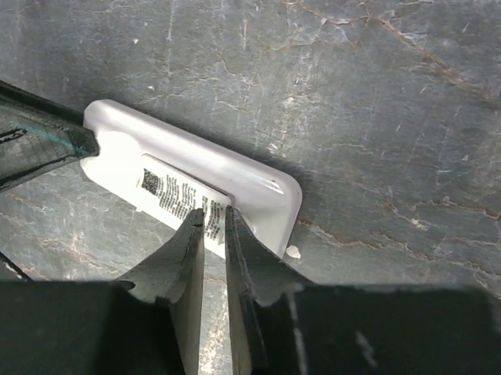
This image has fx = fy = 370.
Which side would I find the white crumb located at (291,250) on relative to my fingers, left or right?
Hmm, right.
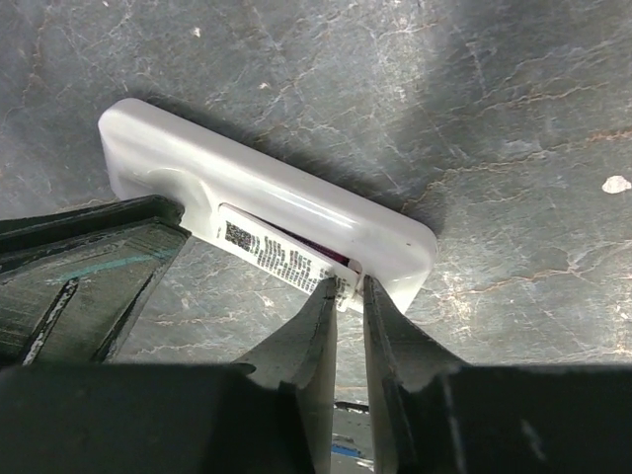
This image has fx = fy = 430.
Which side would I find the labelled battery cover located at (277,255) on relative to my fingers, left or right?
Hmm, left.
